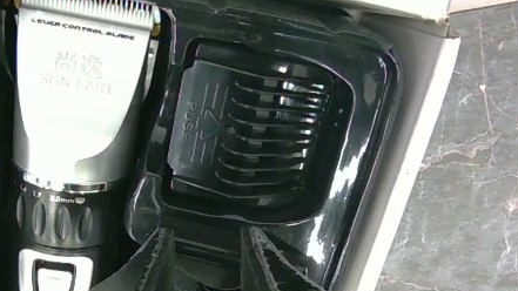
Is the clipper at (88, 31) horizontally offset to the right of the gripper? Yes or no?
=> No
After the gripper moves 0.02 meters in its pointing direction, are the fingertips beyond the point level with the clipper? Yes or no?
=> No
